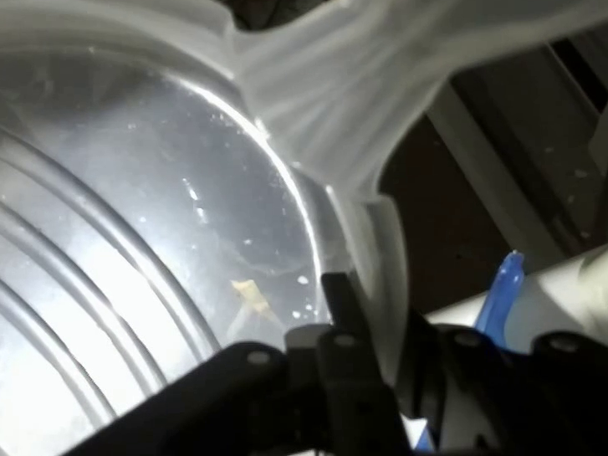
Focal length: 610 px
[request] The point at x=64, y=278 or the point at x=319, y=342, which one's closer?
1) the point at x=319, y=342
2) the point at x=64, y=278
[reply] 1)
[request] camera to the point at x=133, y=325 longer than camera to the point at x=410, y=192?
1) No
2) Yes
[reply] 1)
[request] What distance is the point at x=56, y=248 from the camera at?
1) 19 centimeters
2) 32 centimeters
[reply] 1)
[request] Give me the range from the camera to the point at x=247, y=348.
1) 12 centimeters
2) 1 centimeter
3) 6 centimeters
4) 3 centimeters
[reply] 1)
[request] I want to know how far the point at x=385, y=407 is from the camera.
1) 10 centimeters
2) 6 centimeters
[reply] 1)
